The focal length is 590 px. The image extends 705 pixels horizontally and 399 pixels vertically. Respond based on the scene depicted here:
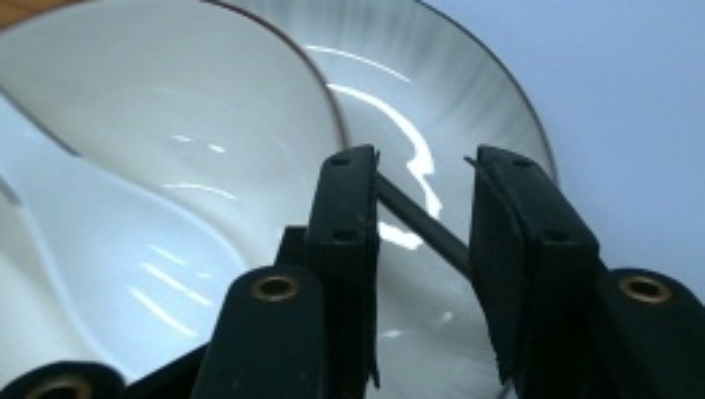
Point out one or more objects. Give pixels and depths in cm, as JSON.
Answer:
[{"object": "bowl", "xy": [207, 145], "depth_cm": 18.0}]

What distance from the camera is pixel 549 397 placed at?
0.082 meters

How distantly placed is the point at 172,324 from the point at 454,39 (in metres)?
0.123

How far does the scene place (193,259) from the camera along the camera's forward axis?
162mm

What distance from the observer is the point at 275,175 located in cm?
17.3

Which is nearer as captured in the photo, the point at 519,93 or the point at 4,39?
the point at 4,39

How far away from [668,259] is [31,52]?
0.638 ft

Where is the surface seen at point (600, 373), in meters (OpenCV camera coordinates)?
(0.031, 0.021, 0.072)

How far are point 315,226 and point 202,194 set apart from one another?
4.35 inches

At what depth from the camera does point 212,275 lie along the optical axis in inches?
6.40

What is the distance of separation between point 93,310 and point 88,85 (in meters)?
0.061

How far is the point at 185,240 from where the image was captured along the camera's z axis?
16.3cm

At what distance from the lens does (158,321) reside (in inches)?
6.16

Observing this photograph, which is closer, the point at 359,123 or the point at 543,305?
the point at 543,305

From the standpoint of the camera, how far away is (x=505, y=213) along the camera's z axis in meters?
0.086

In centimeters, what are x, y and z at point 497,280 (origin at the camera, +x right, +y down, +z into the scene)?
(2.2, 1.2, 9.0)

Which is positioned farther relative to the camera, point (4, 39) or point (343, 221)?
point (4, 39)

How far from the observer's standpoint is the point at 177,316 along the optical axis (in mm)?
158
